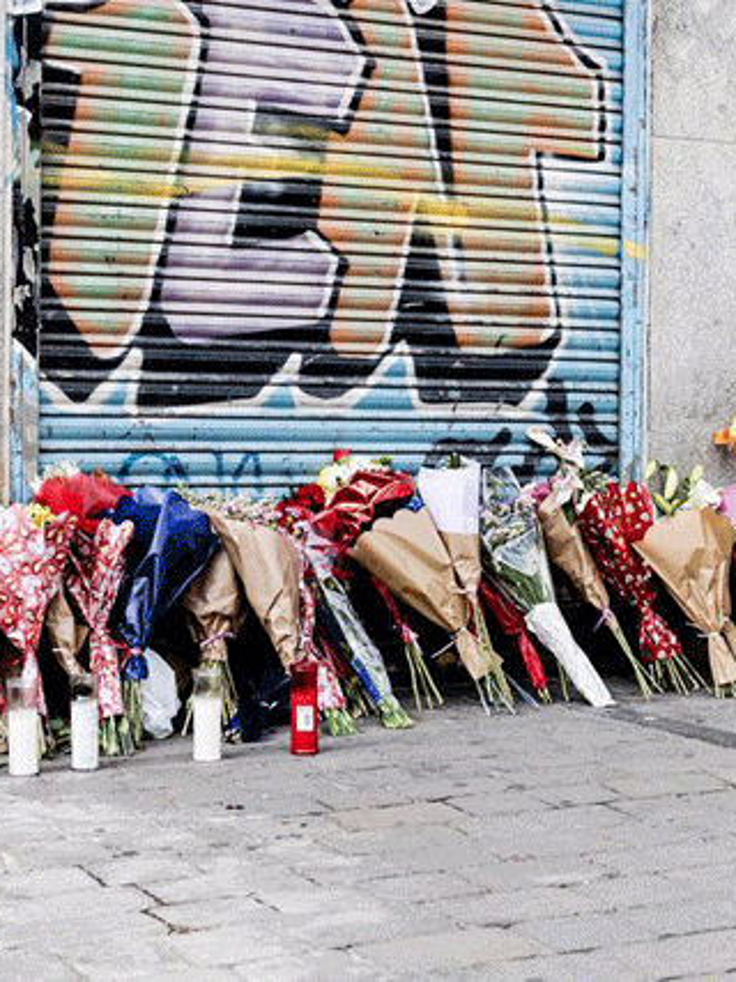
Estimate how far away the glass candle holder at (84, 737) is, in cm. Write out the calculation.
Edge pixels: (84, 694), (84, 771)
Physical span ≈ 22.7 cm
Apparent span = 771 - 694 = 77 px
Focal length ≈ 1780 px
Distance = focal length × physical span / apparent span = 1780 × 22.7 / 77 = 524.8 cm
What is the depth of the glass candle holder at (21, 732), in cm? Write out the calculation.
Edge pixels: (22, 675), (27, 776)
Physical span ≈ 29.1 cm
Apparent span = √((27 - 22)² + (776 - 675)²) = 101 px
Distance = focal length × physical span / apparent span = 1780 × 29.1 / 101 = 512.9 cm
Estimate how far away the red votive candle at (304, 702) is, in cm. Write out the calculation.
Edge pixels: (304, 660), (304, 755)
Physical span ≈ 29.3 cm
Apparent span = 755 - 660 = 95 px
Distance = focal length × physical span / apparent span = 1780 × 29.3 / 95 = 549.0 cm
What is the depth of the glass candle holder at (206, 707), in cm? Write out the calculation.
Edge pixels: (205, 664), (209, 762)
Physical span ≈ 29.6 cm
Apparent span = √((209 - 205)² + (762 - 664)²) = 98 px
Distance = focal length × physical span / apparent span = 1780 × 29.6 / 98 = 537.6 cm
